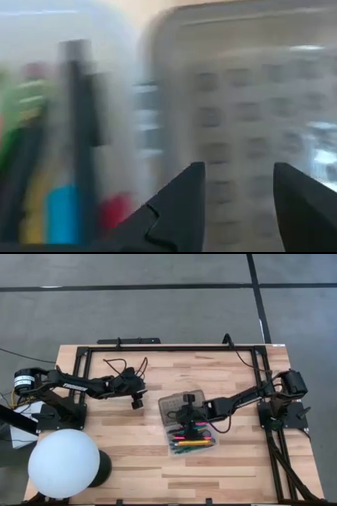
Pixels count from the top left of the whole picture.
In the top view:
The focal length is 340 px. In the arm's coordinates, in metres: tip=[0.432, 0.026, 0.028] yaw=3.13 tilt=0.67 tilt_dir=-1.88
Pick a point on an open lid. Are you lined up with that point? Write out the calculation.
Open lid: at (310, 105)
Going straight down, the gripper lands at: (210, 186)
Offset right in the image ≈ 0.053 m
Offset up in the image ≈ 0.042 m
Image right, in the arm's axes = (cos(yaw), sin(yaw)) = (cos(3.13), sin(3.13)) = (-1.000, 0.012)
Image up, in the arm's axes = (-sin(yaw), cos(yaw)) = (-0.012, -1.000)
Move = offset right · image right + offset up · image up = 0.053 · (-1.000, 0.012) + 0.042 · (-0.012, -1.000) = (-0.054, -0.041) m
New position = tip + move = (0.432, 0.026) + (-0.054, -0.041) = (0.378, -0.015) m
Distance to move = √((-0.054)² + (-0.041)²) = 0.068 m
Lined up (within 0.02 m)? 0.068 ≥ 0.02, so no
